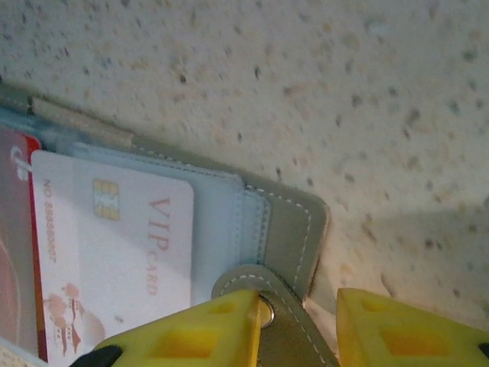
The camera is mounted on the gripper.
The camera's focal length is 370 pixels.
Getting the fingertips onto the red credit card at <12, 147> requires moving 90 mm to the left, 28 mm up and 38 mm forward.
Getting the fingertips onto the pale credit card at <114, 225> requires moving 53 mm to the left, 11 mm up and 20 mm forward.
To line up on the grey stitched card holder at <297, 222>, the camera view shows the gripper should go up.
